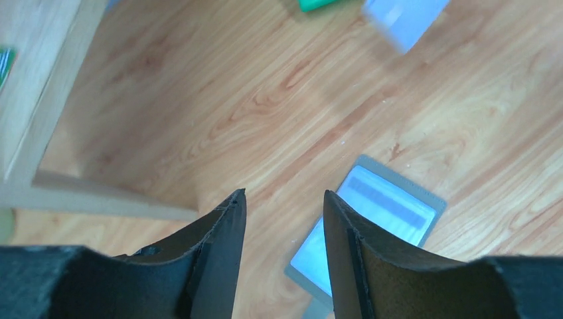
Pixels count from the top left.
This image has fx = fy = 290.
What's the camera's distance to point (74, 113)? Roughly 0.456 m.
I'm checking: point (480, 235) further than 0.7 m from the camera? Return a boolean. False
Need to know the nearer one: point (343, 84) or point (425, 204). Point (425, 204).
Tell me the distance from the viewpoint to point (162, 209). Roughly 0.293 m.
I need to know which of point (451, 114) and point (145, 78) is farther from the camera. Point (145, 78).
